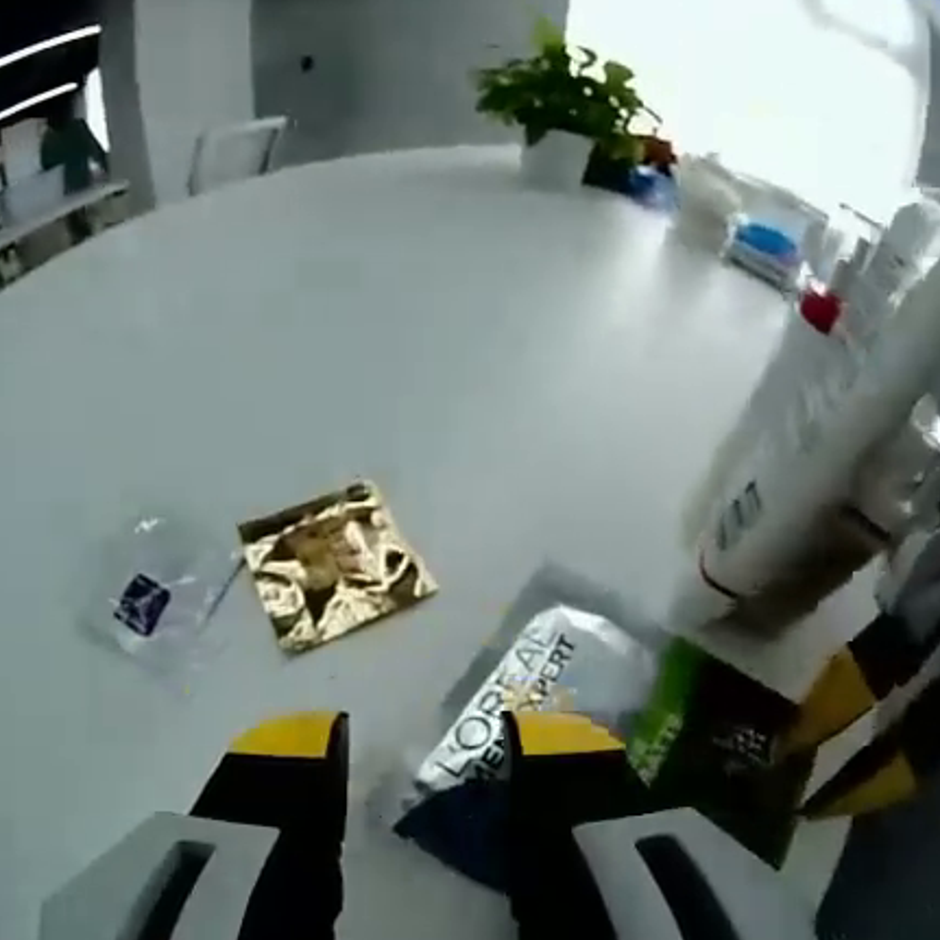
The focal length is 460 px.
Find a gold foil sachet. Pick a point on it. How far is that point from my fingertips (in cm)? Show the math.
Where the fingertips would meet: at (399, 692), depth ~ 12.4 cm
Gold foil sachet: at (334, 568), depth ~ 18.2 cm
Ahead = object depth - fingertip depth = 18.2 - 12.4 = 5.8 cm
Right of the fingertips ~ -2.7 cm
Down from the fingertips ~ -2.9 cm
Total distance = sqrt(ahead**2 + right**2 + down**2) = sqrt(5.8**2 + (-2.7)**2 + (-2.9)**2) = 7.0 cm
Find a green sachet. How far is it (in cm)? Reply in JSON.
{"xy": [725, 742], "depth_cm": 12.7}
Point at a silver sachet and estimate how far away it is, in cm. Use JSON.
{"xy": [528, 699], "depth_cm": 14.6}
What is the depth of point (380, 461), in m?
0.218
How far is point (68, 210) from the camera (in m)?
1.276
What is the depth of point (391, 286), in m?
0.344
